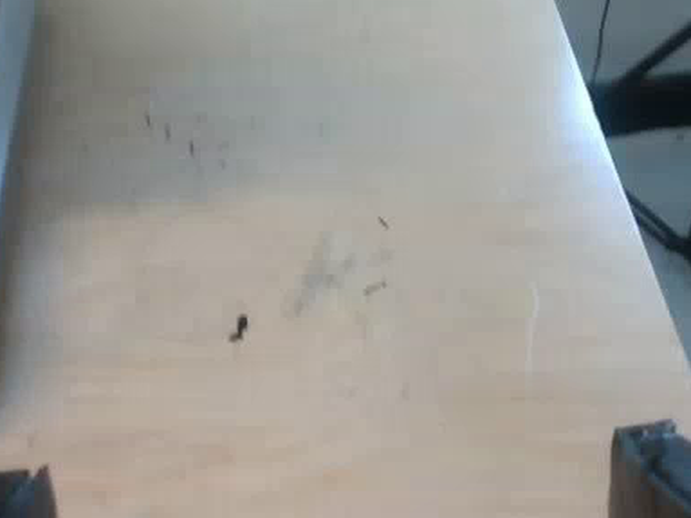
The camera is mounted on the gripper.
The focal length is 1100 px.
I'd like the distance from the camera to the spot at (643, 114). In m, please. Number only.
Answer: 1.676
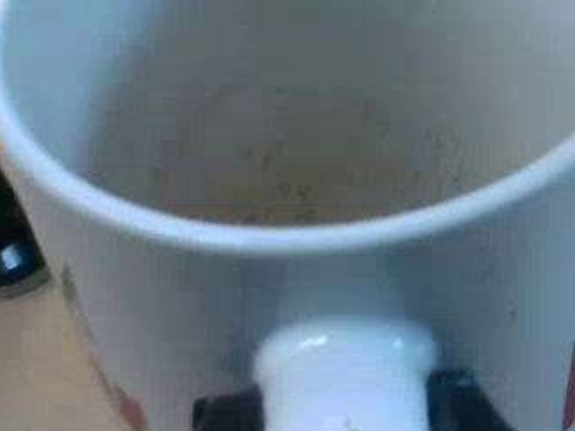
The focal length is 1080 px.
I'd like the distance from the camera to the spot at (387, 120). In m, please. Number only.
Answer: 0.189
